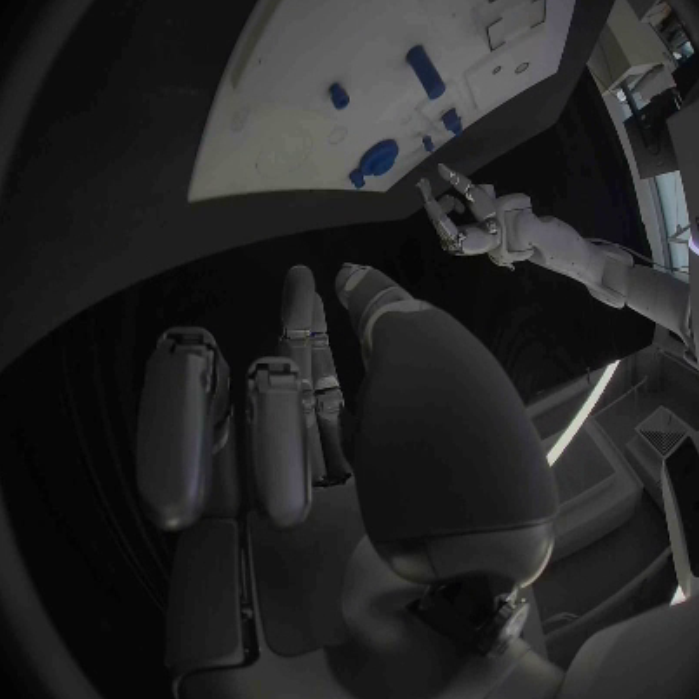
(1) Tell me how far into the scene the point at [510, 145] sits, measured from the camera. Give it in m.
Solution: 0.457 metres
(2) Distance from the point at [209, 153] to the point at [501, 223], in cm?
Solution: 42.5 centimetres
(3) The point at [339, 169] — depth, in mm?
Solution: 282 millimetres
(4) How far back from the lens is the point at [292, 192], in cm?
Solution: 27.9 centimetres
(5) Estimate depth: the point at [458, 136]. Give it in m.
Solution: 0.333 metres
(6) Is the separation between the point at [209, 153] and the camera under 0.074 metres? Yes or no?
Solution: No
